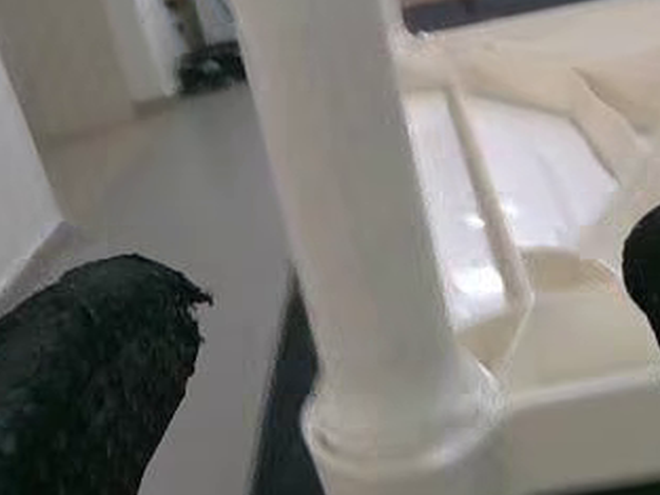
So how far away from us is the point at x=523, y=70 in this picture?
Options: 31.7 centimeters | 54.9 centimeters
54.9 centimeters

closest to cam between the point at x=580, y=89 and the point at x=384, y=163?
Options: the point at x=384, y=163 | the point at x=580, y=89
the point at x=384, y=163

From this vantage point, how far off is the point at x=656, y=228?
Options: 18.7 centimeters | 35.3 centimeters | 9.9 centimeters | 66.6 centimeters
9.9 centimeters

